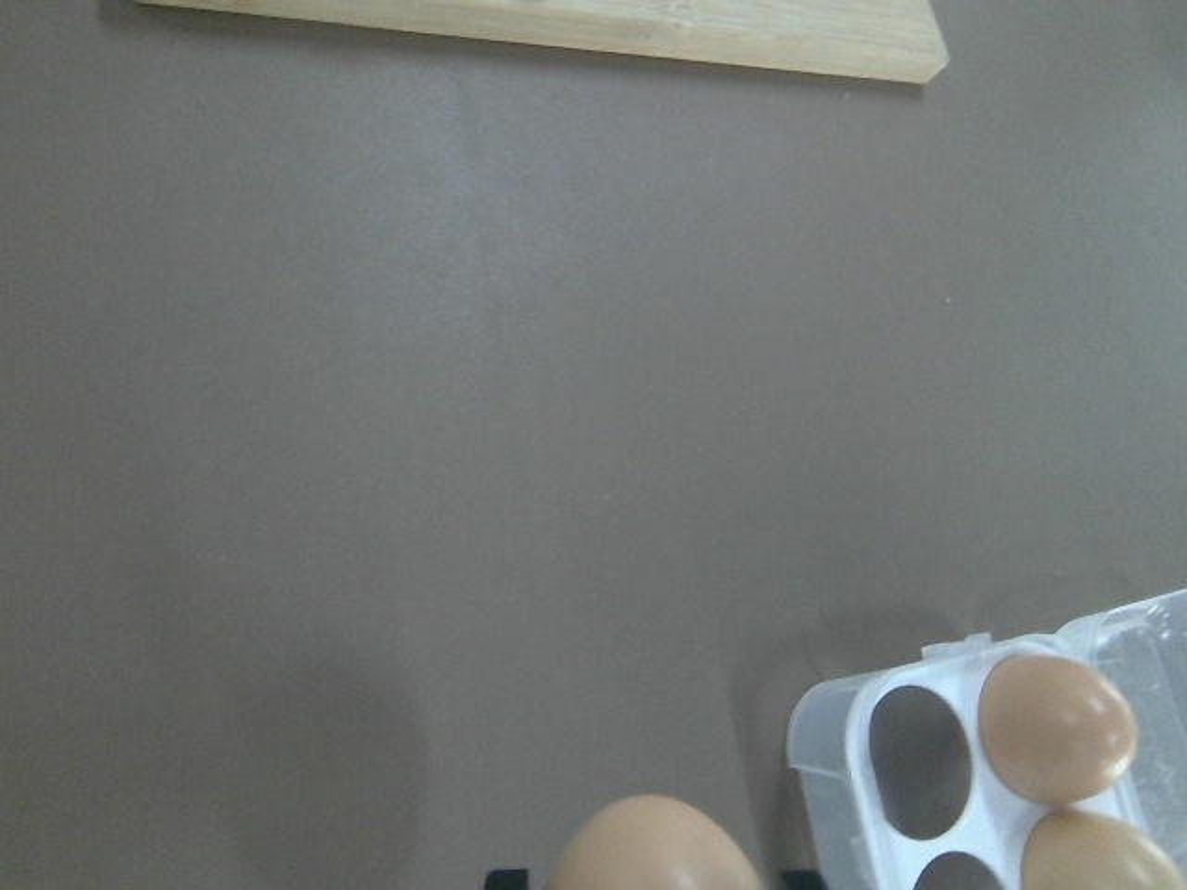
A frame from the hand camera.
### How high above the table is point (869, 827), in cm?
3.0

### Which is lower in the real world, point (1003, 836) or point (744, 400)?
point (744, 400)

